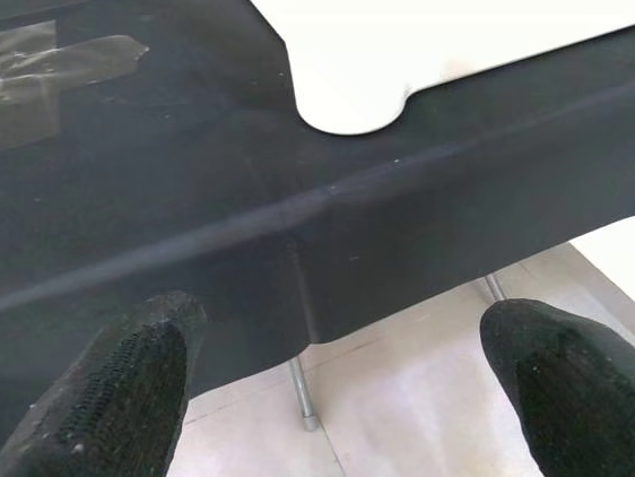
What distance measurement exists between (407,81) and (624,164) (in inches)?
5.73

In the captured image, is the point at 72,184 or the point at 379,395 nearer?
the point at 72,184

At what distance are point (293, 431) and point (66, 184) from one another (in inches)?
27.83

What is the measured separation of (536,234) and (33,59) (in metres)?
0.357

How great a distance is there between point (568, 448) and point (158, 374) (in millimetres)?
68

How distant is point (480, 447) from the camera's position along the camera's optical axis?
31.21 inches

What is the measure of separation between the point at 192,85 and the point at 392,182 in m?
0.142

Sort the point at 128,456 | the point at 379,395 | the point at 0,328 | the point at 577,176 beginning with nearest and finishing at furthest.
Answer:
the point at 128,456, the point at 0,328, the point at 577,176, the point at 379,395

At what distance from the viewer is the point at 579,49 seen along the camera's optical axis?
10.94 inches

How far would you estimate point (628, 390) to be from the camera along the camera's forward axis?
0.064 metres

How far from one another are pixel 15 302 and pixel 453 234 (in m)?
0.219

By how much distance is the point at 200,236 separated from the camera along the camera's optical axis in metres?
0.209

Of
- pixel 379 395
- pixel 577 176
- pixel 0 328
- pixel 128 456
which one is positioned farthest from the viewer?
pixel 379 395

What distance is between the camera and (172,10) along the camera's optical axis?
1.140 feet

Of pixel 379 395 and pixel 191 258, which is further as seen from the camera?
pixel 379 395

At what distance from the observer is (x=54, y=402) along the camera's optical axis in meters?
0.062

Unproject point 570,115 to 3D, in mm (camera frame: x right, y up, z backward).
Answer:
(136, 66, -244)

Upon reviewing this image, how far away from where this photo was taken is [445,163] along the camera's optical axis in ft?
0.759

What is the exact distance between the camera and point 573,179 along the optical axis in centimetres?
26.6

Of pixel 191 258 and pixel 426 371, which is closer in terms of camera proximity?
pixel 191 258

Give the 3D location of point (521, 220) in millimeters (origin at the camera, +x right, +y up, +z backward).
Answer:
(123, 11, -273)

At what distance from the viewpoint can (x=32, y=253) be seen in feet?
0.664

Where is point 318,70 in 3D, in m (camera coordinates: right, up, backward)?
(0.001, 0.084, -0.230)
